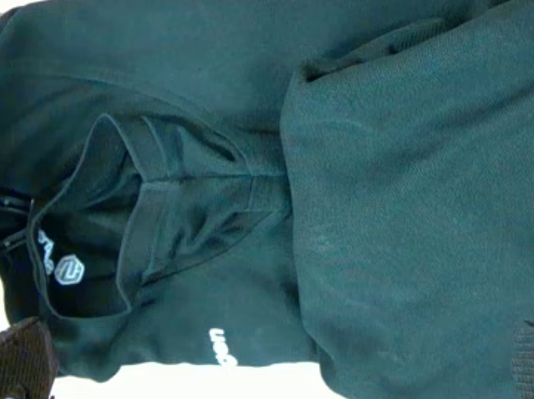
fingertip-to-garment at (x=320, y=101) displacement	right 0.4 inches; up 0.5 inches; forward 4.8 inches
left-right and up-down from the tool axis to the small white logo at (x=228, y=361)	left 1.5 inches; down 5.8 inches
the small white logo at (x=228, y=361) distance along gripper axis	5.3 inches
